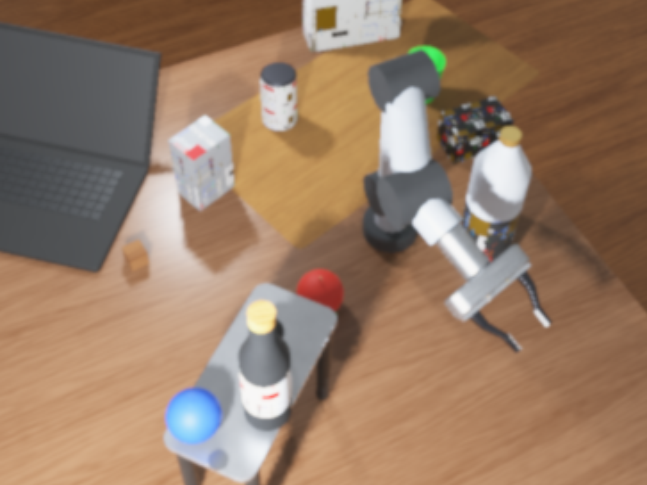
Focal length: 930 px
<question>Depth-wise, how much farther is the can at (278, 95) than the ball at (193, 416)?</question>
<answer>My estimate is 55 centimeters.</answer>
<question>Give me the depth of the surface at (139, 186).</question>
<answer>Maybe 166 centimeters.</answer>
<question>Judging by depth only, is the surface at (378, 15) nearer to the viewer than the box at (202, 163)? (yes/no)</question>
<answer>no</answer>
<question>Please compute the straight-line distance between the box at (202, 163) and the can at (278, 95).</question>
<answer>It's about 22 centimeters.</answer>
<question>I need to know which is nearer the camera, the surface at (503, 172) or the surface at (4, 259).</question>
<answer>The nearer one is the surface at (503, 172).</answer>
